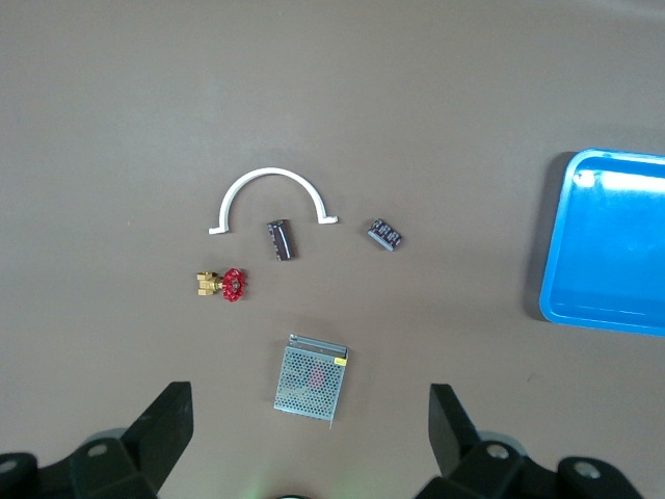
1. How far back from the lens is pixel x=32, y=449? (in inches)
28.6 inches.
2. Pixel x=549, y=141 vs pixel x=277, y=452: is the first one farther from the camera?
No.
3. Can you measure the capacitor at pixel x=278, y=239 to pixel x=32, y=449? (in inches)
23.9 inches.
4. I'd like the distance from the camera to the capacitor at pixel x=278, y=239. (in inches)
24.4 inches.
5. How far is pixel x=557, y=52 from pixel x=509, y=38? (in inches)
2.9 inches.
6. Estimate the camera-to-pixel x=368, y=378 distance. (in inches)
26.6 inches.
